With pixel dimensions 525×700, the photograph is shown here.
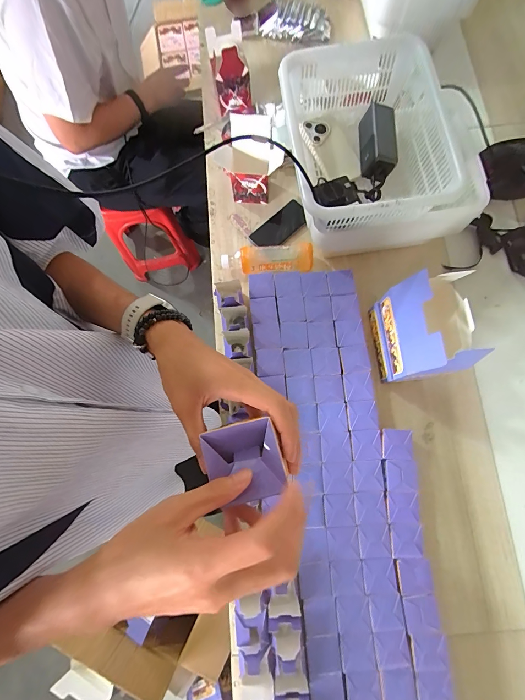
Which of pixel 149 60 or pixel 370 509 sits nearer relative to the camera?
pixel 370 509

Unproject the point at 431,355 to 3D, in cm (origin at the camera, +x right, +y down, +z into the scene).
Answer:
(29.8, 1.1, 53.6)

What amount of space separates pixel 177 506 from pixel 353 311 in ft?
1.945

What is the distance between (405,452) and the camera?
2.006 ft

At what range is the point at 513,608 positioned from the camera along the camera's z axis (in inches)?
23.11

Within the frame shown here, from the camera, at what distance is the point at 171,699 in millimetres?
1095

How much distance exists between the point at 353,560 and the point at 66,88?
1.205 meters

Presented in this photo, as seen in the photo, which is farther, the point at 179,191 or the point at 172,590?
the point at 179,191

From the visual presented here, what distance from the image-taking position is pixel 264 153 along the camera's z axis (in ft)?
2.368

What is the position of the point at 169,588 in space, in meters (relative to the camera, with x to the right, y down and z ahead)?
(-0.056, 0.145, 0.182)

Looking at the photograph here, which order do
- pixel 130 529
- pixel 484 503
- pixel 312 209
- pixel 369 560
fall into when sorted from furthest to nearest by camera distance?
pixel 484 503, pixel 369 560, pixel 312 209, pixel 130 529

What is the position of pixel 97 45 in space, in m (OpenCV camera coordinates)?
(-0.399, -0.735, 0.777)

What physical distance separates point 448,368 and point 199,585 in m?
0.561

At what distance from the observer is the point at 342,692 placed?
0.525 metres

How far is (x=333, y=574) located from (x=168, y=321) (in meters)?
0.575

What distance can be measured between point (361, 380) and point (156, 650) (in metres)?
1.093

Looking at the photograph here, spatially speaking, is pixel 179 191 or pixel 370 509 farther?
pixel 179 191

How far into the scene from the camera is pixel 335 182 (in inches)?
22.81

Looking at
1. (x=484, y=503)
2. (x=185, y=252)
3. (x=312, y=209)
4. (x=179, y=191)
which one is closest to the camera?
(x=312, y=209)

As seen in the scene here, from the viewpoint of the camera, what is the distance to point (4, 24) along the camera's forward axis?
2.265 ft

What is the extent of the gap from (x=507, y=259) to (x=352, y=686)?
3.283ft

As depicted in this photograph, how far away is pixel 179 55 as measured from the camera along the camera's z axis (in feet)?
5.122

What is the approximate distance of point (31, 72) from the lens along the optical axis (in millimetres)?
766
